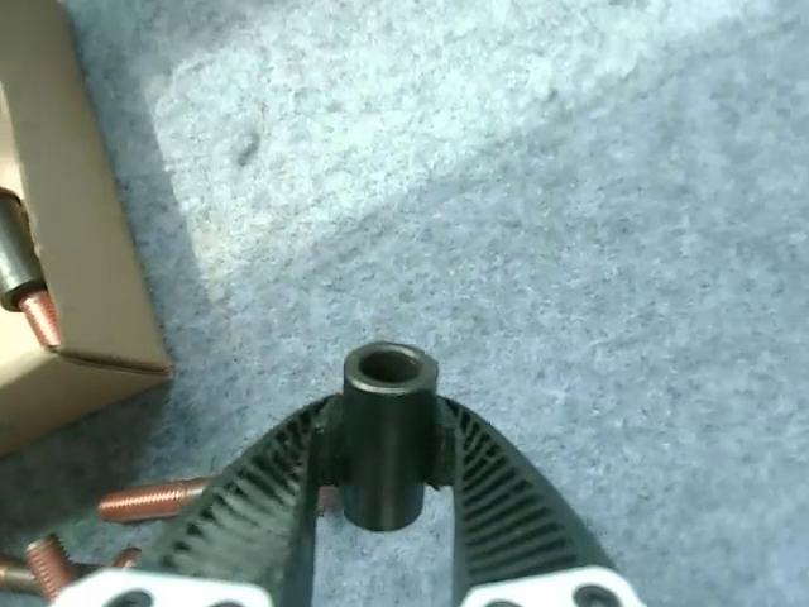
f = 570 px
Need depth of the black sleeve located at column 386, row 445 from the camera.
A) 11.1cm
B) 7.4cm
A)
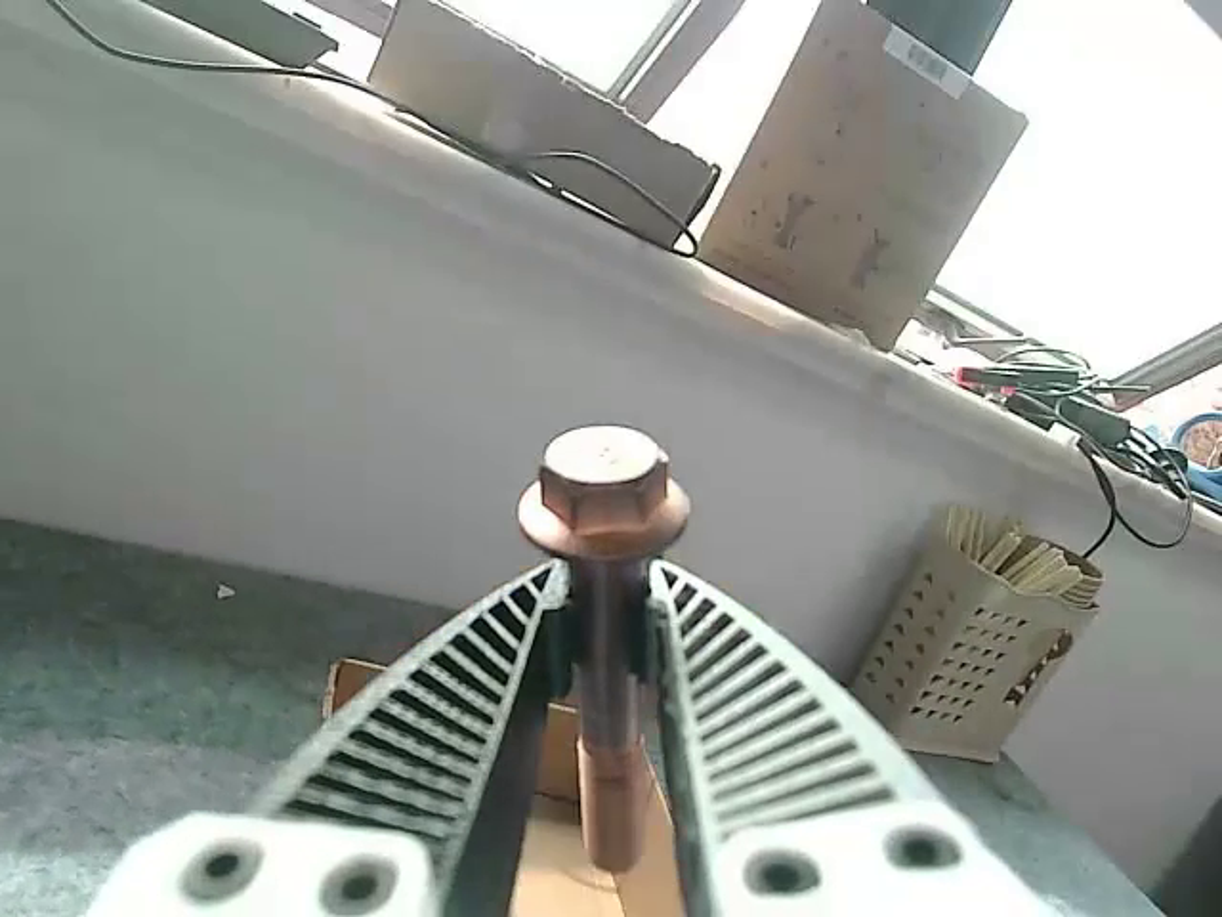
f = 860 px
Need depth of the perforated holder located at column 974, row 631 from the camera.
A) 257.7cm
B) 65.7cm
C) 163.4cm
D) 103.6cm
B)
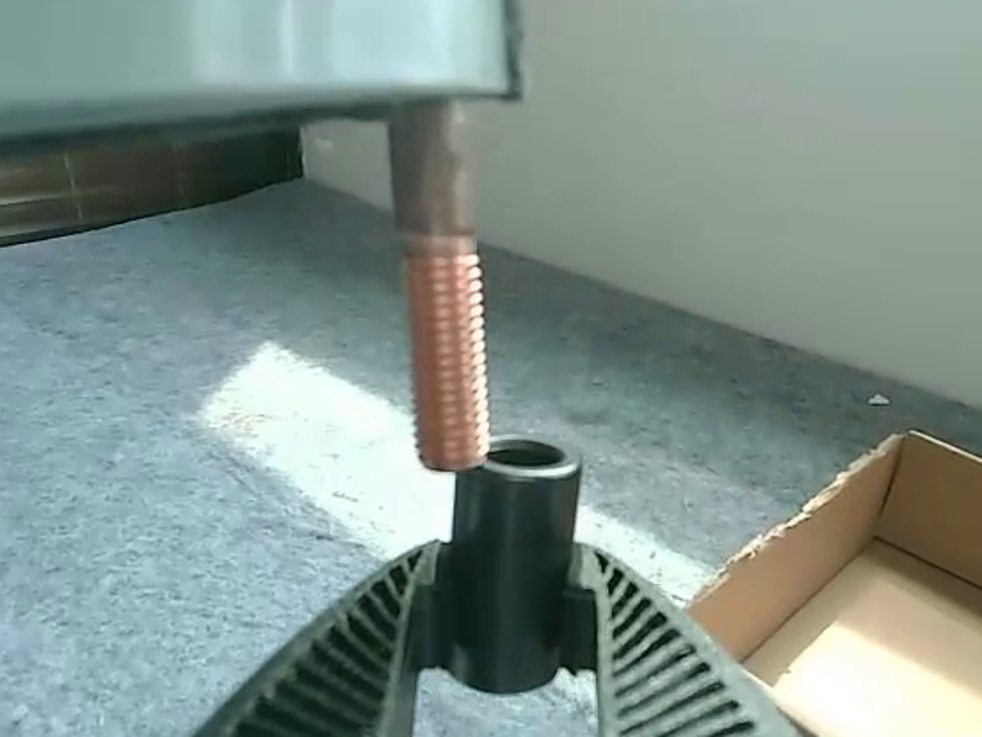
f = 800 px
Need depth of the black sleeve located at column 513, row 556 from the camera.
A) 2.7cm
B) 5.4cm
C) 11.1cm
C)
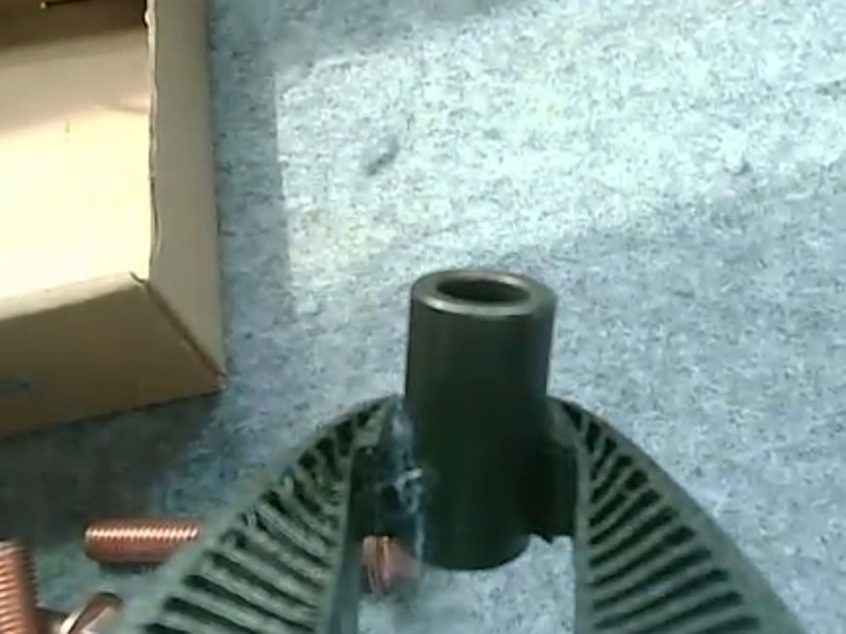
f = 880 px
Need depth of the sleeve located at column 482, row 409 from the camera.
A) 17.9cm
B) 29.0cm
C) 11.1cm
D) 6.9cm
C)
